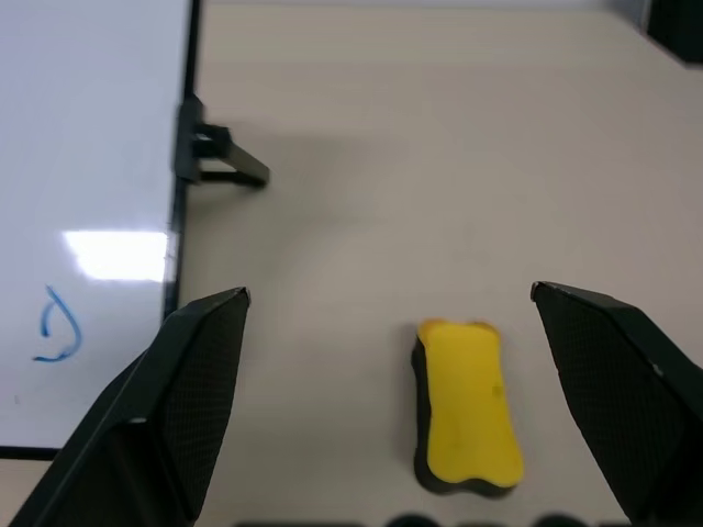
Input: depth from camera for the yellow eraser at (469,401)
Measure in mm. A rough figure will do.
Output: 201 millimetres
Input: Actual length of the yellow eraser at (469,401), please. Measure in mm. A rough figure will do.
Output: 78 millimetres
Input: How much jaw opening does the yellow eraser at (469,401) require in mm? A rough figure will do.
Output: 43 millimetres
